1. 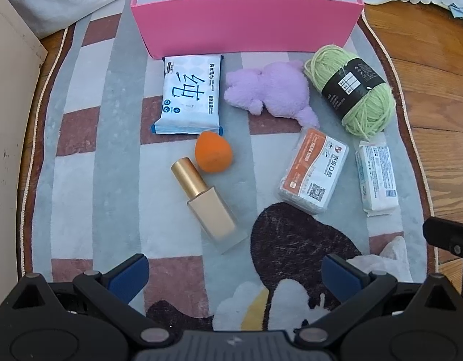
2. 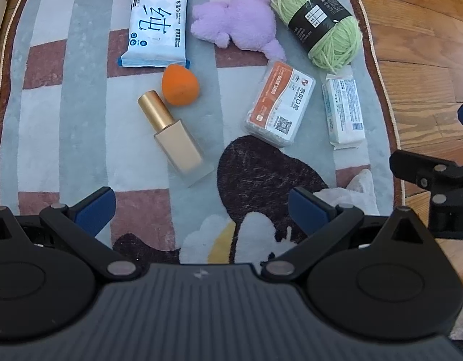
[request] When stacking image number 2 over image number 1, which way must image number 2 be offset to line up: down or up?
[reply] Down
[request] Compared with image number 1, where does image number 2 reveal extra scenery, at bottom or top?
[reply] Bottom
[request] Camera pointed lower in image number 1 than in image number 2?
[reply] No
